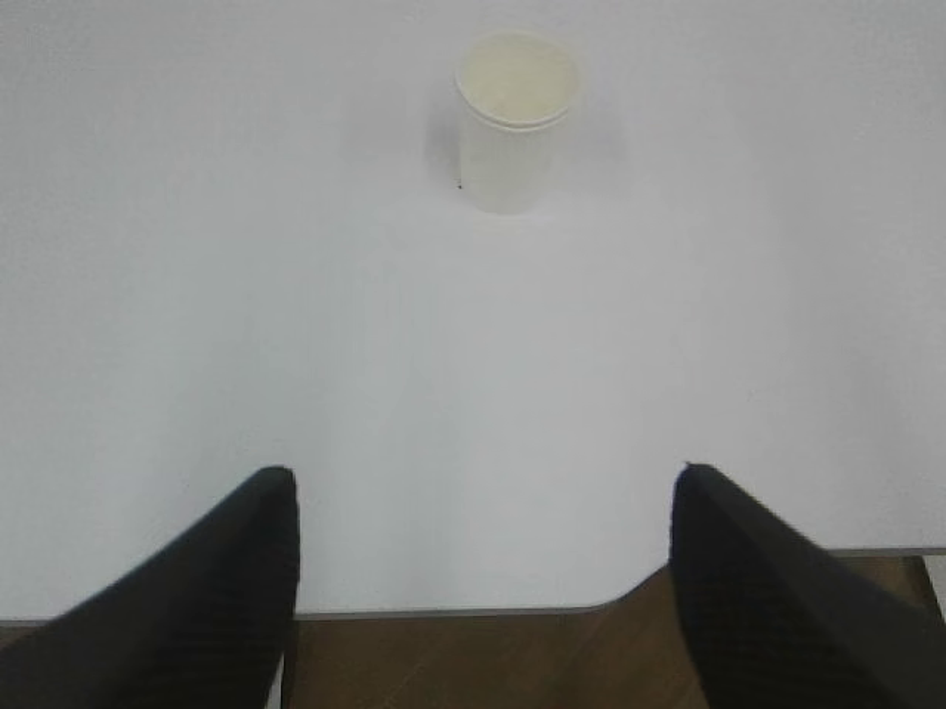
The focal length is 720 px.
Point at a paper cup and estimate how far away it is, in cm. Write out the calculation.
Pixel: (518, 80)
Edges: (478, 206), (531, 34)
Apparent size = √((531 - 478)² + (206 - 34)²) = 180 px
Actual size ≈ 10.1 cm
Depth = focal length × actual size / apparent size = 720 × 10.1 / 180 = 40.4 cm
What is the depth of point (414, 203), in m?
0.446
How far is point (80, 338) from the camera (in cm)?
38.0
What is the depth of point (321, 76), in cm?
49.4
